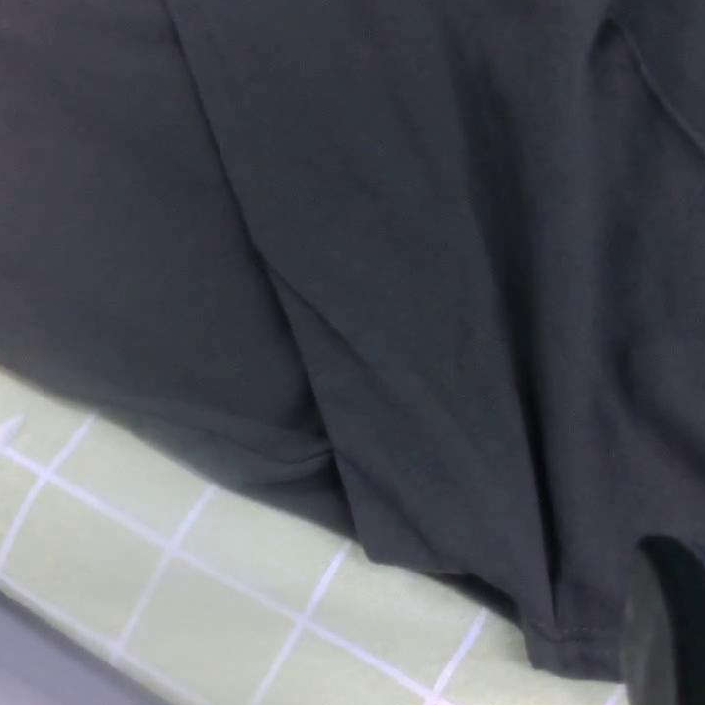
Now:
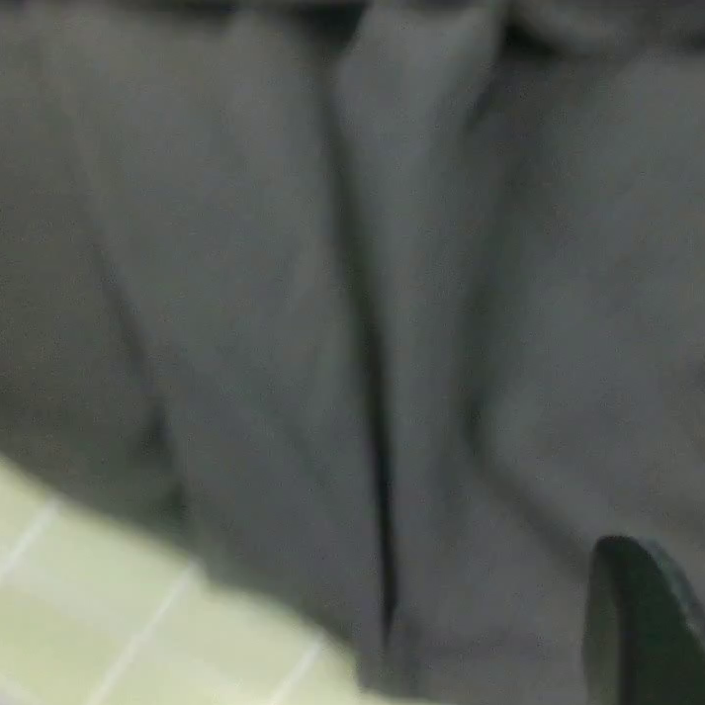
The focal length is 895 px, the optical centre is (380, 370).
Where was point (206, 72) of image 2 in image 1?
[322, 53]
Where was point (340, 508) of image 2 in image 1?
[496, 463]
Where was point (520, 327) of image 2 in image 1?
[665, 263]
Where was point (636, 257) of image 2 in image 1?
out of view
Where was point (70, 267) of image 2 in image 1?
[210, 252]
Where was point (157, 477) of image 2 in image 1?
[309, 447]
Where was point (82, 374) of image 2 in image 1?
[229, 353]
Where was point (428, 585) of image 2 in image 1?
[597, 538]
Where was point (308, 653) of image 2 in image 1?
[478, 618]
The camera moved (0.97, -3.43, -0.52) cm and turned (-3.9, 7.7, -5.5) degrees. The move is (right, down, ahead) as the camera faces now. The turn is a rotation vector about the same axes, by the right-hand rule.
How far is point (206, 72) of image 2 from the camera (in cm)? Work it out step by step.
In image 1: (322, 53)
Lens distortion: small
Without the rotation = (322, 53) rotated by (3.9, -7.7, 5.5) degrees = (232, -33)
Shift in y = -33 − 72 = -105 px
Pixels from centre = -33 − 370 = -403 px
Depth = (focal length × move down − pixels from centre × move ahead) ÷ shift = (895 × (-3.43) − (-403) × (-0.52)) ÷ (-105) = (-3069.85 − 209.56) ÷ (-105) = -3279.41 ÷ (-105) = 31.2 cm
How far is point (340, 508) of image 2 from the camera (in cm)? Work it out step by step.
In image 1: (496, 463)
Lens distortion: small
Without the rotation = (496, 463) rotated by (3.9, -7.7, 5.5) degrees = (369, 406)
Shift in y = 406 − 508 = -102 px
Pixels from centre = 406 − 370 = 36 px
Depth = (focal length × move down − pixels from centre × move ahead) ÷ shift = (895 × (-3.43) − 36 × (-0.52)) ÷ (-102) = (-3069.85 − (-18.72)) ÷ (-102) = -3051.13 ÷ (-102) = 29.9 cm
